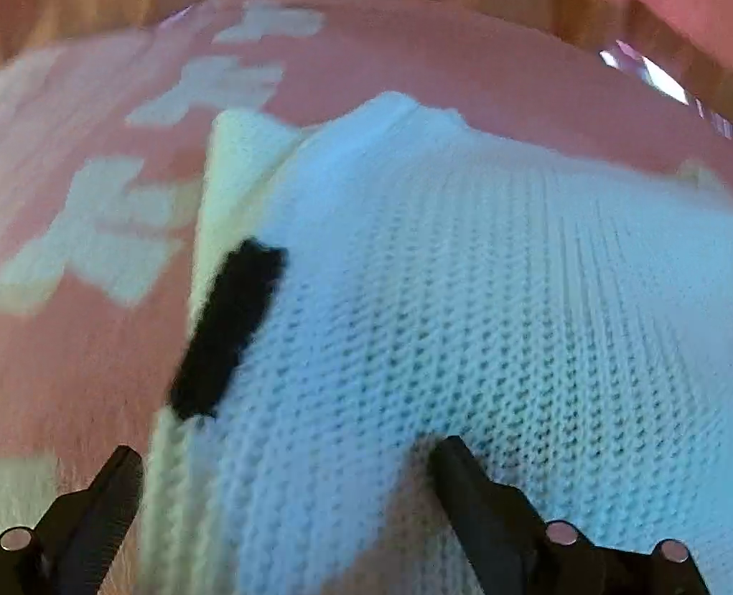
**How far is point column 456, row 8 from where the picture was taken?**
It's 0.37 metres away.

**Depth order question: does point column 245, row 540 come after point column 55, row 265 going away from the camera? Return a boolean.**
False

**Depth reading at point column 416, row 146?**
It's roughly 0.19 metres from the lens.

